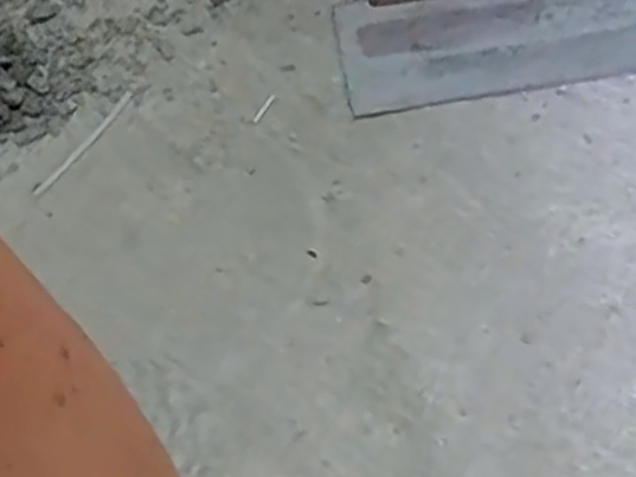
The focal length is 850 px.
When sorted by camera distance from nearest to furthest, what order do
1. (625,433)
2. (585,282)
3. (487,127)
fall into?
(625,433) → (585,282) → (487,127)

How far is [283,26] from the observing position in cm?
62.5

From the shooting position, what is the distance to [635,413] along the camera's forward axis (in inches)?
17.51

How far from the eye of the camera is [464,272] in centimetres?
50.1

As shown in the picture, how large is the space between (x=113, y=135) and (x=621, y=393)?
1.184ft

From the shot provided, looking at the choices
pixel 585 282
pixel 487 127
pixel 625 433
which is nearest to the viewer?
pixel 625 433

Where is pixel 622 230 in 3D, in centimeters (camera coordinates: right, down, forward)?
(18.3, -0.5, 50.2)

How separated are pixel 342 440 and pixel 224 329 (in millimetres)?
98

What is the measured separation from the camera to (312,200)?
54.3 cm

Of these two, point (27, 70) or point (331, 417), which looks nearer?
point (331, 417)

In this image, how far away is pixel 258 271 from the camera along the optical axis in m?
0.513

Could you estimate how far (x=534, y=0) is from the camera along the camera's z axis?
576 mm

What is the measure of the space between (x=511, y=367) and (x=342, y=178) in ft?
0.544

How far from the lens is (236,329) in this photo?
19.59 inches

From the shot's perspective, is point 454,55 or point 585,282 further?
point 454,55

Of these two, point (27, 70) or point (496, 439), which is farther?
point (27, 70)

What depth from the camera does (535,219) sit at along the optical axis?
1.690 ft

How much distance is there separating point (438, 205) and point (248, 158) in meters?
0.130

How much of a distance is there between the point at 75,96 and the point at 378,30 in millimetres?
214

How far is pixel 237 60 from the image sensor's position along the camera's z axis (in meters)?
0.607

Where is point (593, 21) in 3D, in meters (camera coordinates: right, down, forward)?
(0.197, -0.155, 0.598)

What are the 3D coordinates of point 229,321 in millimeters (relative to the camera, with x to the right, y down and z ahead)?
(-52, 49, 501)

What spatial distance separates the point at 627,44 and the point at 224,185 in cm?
29.3
